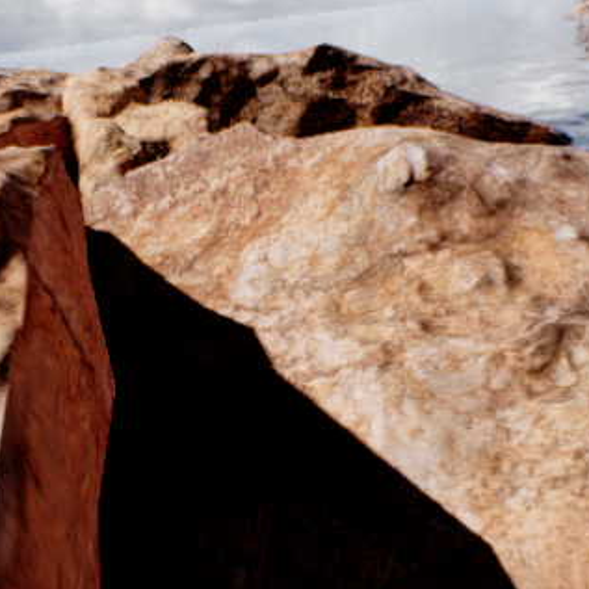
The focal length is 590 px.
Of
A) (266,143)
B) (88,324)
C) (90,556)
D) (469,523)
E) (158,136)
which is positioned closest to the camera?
(90,556)

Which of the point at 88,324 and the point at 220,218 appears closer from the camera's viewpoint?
the point at 88,324

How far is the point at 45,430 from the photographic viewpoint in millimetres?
4163

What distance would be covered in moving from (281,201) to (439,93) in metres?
33.1

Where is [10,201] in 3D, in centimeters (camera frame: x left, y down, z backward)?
(313, -103, -625)

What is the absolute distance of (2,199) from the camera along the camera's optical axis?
608 centimetres

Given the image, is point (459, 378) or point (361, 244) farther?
point (361, 244)

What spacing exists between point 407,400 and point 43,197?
33.1 feet

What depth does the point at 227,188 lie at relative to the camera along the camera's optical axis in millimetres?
24727

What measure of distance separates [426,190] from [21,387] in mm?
17474

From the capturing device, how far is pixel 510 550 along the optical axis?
1153 centimetres

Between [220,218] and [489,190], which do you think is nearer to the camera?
[489,190]

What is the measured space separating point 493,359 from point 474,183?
709cm

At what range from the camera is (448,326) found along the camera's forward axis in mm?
17408

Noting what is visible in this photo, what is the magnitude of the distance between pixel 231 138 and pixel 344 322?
1185 cm

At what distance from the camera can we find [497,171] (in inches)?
826

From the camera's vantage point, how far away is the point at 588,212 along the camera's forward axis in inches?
798

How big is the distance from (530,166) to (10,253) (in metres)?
19.7

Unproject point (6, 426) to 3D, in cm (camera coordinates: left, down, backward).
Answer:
(194, 88, -369)

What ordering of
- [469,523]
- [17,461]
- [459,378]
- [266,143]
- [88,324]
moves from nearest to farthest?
[17,461] → [88,324] → [469,523] → [459,378] → [266,143]

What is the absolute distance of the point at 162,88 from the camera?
4990 cm

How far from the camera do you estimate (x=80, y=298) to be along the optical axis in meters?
7.15

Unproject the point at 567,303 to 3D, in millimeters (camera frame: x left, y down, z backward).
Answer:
(-6981, 343, -17040)
